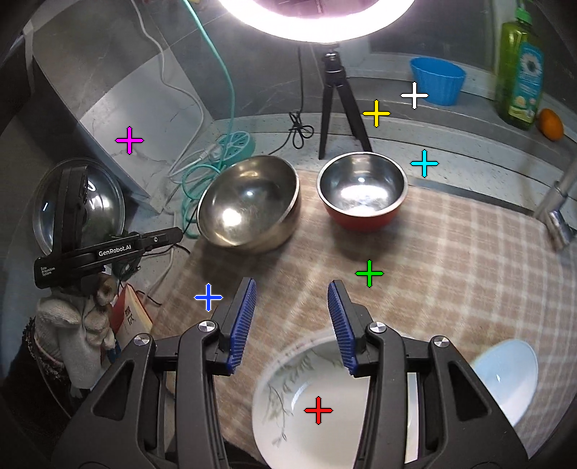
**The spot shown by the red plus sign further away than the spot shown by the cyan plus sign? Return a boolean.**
False

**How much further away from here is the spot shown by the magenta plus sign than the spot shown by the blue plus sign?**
The gap is 8.4 centimeters.

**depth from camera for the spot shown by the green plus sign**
It's roughly 24.6 centimeters from the lens.

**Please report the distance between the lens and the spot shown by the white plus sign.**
Roughly 32.4 centimeters from the viewpoint.

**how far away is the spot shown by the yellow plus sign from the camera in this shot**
The depth is 37.0 centimeters.

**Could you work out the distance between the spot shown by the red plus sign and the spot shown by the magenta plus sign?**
About 59.3 centimeters, straight-line.

